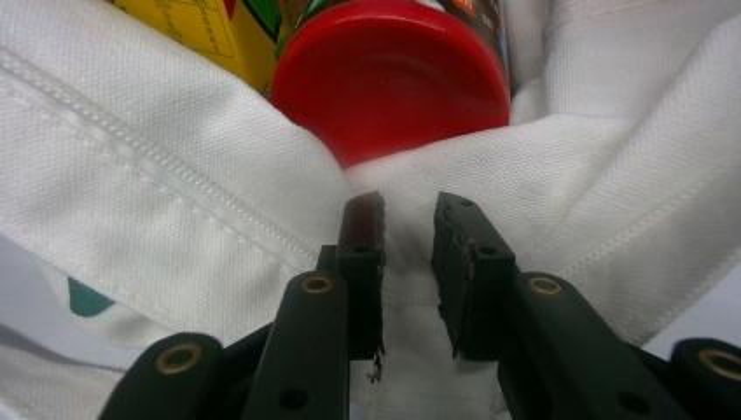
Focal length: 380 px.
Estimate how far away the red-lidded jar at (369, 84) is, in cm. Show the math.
Real size ≈ 6.1 cm
Opposite edges: (273, 84), (507, 84)
Size in the image = 507 - 273 = 234 px
Distance = focal length × real size / size in the image = 380 × 6.1 / 234 = 9.9 cm
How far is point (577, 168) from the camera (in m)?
0.10
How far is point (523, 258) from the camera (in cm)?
10.1
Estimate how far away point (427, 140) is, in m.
0.11
